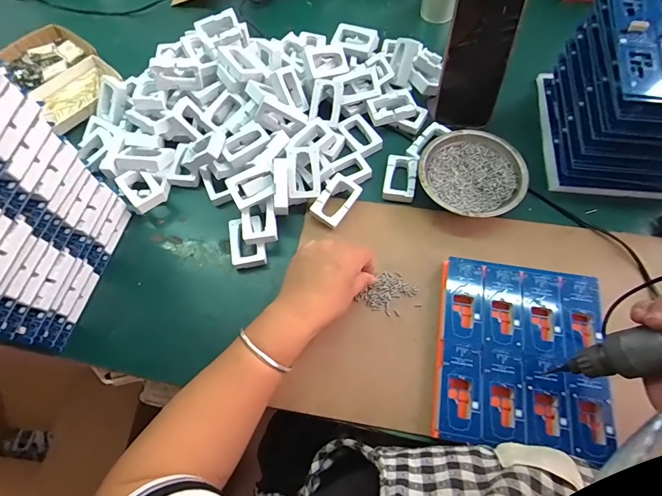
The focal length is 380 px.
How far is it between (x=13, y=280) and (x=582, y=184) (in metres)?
0.620

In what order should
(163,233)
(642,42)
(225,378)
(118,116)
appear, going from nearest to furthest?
(225,378) < (642,42) < (163,233) < (118,116)

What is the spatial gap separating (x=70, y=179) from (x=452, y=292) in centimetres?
42.3

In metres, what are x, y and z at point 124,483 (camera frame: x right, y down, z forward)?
(-0.149, 0.171, 0.277)

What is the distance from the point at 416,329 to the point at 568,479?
0.613 feet

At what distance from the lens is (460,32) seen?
807mm

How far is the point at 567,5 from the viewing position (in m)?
0.547

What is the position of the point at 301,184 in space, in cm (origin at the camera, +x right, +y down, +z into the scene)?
(-3.9, -8.3, 49.9)

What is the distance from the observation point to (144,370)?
41.6 cm

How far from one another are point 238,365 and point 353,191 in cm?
25.3

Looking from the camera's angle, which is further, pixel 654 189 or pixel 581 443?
pixel 654 189

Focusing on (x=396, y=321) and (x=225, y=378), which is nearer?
(x=225, y=378)

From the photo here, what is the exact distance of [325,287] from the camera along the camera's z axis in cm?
36.8

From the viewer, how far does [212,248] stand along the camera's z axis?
19.01 inches

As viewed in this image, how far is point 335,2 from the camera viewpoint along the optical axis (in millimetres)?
678

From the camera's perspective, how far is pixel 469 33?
2.611ft

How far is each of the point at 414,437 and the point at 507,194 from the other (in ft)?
0.960

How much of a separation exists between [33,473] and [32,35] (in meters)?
0.925

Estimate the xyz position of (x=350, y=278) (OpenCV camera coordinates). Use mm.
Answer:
(19, 30, 380)

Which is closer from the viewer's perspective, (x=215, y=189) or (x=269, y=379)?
(x=269, y=379)

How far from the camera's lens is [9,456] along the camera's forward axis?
0.968m

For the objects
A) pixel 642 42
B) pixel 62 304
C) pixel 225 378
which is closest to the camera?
pixel 225 378

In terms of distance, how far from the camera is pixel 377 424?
39.0cm
